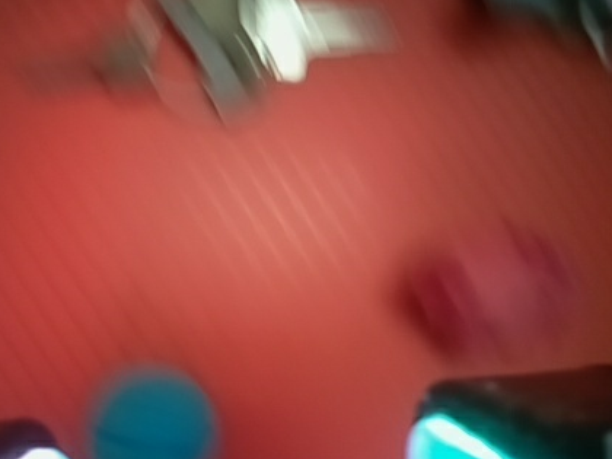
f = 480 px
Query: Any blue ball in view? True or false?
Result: True.
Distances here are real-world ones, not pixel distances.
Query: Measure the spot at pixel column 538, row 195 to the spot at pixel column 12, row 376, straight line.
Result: That's roughly 213 mm.
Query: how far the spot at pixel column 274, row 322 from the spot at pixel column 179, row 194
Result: Best guess: 59 mm.
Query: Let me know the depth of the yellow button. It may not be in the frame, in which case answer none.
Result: none
